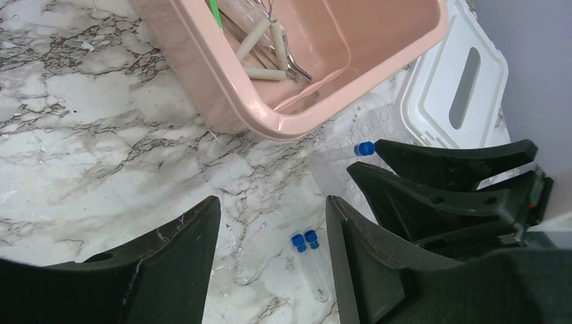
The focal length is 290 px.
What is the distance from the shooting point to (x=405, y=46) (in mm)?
232

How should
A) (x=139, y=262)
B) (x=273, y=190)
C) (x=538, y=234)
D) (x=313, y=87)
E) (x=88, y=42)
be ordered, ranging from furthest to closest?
(x=313, y=87)
(x=273, y=190)
(x=88, y=42)
(x=538, y=234)
(x=139, y=262)

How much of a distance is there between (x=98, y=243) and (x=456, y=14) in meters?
0.60

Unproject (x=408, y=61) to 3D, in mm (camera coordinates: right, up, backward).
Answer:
(88, 77, -214)

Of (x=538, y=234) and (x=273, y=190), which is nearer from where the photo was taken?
(x=538, y=234)

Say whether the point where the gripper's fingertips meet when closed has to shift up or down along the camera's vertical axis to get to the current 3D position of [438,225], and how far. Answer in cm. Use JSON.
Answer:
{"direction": "down", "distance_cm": 2.4}

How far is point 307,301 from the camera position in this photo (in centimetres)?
32.3

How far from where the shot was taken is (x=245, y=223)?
295mm

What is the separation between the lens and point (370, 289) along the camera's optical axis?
0.08 meters

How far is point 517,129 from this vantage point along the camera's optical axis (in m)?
0.60

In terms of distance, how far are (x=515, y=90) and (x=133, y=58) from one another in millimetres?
677

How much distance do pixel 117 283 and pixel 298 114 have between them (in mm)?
124

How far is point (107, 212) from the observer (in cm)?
23.7

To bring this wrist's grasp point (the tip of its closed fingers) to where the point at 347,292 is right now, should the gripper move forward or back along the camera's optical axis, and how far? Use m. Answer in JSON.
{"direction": "back", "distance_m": 0.048}

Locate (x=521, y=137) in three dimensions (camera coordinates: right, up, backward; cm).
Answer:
(48.3, 5.8, -59.9)

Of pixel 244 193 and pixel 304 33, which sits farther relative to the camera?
pixel 304 33

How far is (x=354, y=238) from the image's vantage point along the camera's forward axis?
92mm

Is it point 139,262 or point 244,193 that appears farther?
point 244,193

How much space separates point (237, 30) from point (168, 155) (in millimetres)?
135

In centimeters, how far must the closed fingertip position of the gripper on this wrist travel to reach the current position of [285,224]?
17.4

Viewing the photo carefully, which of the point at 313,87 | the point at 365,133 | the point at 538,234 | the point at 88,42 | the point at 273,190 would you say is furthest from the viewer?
the point at 365,133

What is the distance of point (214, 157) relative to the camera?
0.933 ft

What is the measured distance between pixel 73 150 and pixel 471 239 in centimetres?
29.8

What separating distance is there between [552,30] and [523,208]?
53.1 centimetres

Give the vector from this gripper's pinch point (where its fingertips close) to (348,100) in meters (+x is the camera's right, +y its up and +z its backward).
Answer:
(0.044, 0.059, -0.033)

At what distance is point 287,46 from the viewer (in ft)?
1.07

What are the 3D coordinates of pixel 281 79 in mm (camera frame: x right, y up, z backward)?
(-8, 94, -319)
